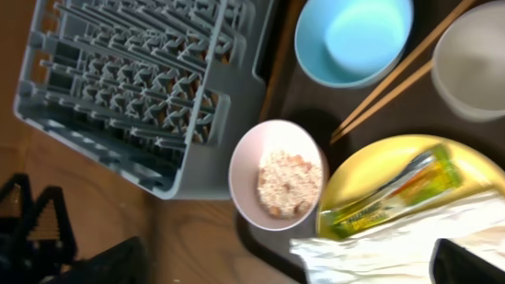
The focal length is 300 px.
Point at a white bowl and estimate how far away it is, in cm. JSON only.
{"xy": [277, 134], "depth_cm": 34.9}
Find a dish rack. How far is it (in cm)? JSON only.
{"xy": [143, 88], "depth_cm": 49.2}
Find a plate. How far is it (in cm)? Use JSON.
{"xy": [372, 166], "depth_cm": 31.4}
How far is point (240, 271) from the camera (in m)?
0.396
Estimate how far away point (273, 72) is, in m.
0.389
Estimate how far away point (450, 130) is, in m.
0.284
